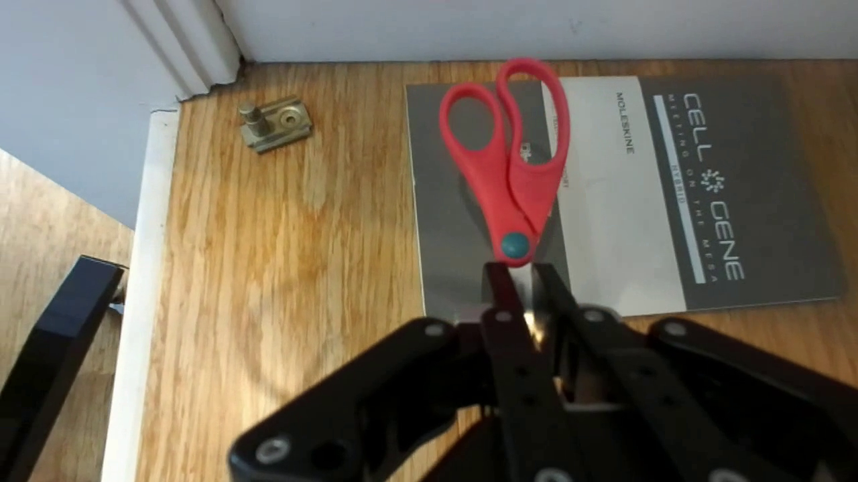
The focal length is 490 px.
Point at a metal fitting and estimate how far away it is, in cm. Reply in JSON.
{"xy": [276, 124], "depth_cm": 25.4}
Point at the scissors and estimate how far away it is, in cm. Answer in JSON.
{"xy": [485, 168], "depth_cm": 18.5}
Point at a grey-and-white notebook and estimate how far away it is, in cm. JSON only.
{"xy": [624, 247], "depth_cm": 24.6}
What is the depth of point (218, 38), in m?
0.233
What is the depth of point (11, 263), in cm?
96.9
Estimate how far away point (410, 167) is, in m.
0.253
